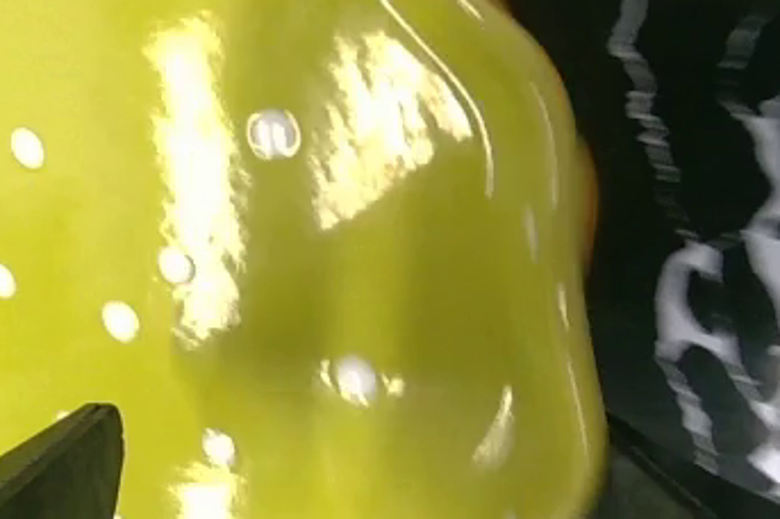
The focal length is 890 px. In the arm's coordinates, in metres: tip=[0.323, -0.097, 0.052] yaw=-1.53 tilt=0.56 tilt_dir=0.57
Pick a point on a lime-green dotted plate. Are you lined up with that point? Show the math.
Lime-green dotted plate: at (108, 94)
Going straight down, the gripper lands at: (352, 402)
Offset right in the picture ≈ -0.047 m
Offset up in the picture ≈ 0.051 m
Picture right, in the arm's axes = (cos(yaw), sin(yaw)) = (cos(-1.53), sin(-1.53)) = (0.041, -0.999)
Picture up, in the arm's axes = (-sin(yaw), cos(yaw)) = (0.999, 0.041)
Move = offset right × picture right + offset up × picture up = -0.047 × (0.041, -0.999) + 0.051 × (0.999, 0.041) = (0.049, 0.049) m
Goal = tip + move = (0.323, -0.097) + (0.049, 0.049) = (0.372, -0.048) m
Distance to move = √(0.049² + 0.049²) = 0.069 m
Lined up (within 0.02 m)? 0.069 ≥ 0.02, so no
